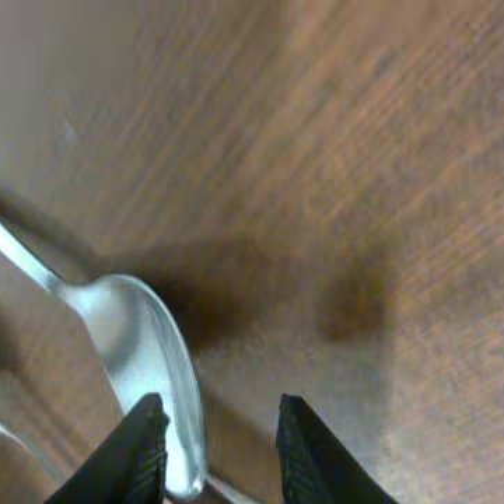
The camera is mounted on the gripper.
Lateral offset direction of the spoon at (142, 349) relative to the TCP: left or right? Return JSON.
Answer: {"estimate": "left"}
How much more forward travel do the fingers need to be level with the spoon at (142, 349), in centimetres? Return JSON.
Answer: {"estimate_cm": 3.6}
